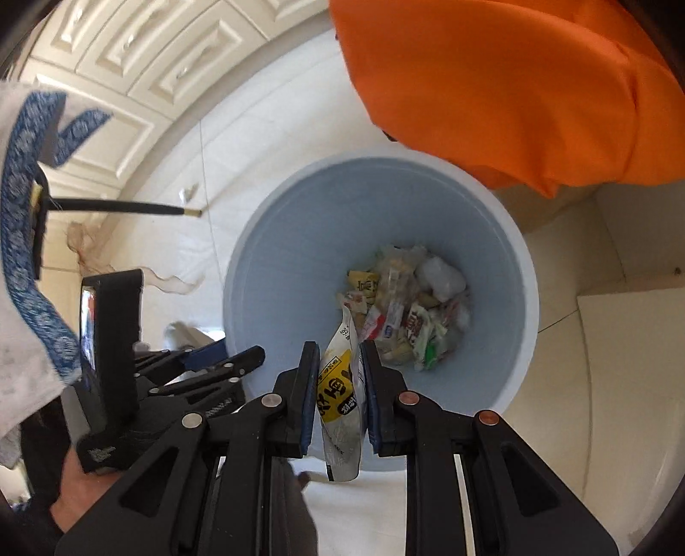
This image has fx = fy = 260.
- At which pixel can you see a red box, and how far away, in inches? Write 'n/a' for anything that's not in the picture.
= n/a
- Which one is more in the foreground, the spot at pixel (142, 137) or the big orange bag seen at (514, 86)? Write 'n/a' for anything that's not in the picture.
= big orange bag seen at (514, 86)
